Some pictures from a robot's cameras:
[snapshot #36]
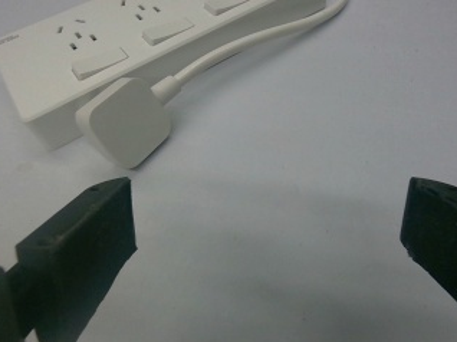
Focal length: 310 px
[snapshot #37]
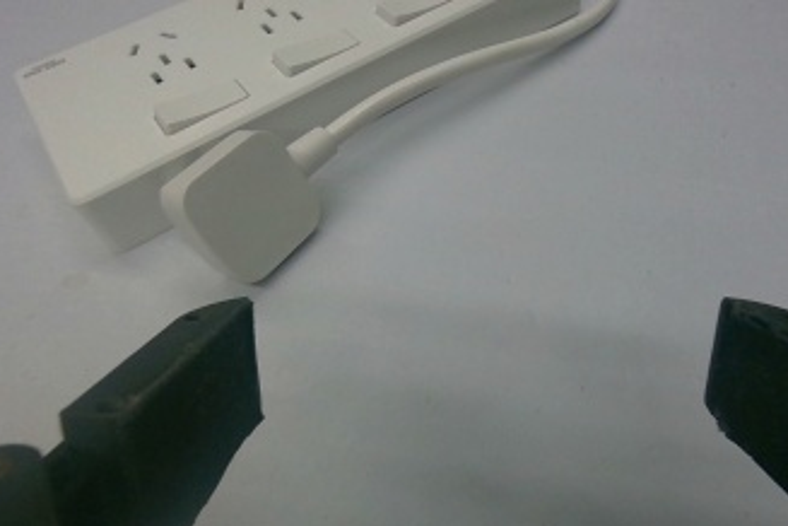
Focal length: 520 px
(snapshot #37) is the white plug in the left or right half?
Left
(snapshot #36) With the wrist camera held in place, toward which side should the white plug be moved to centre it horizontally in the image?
Right
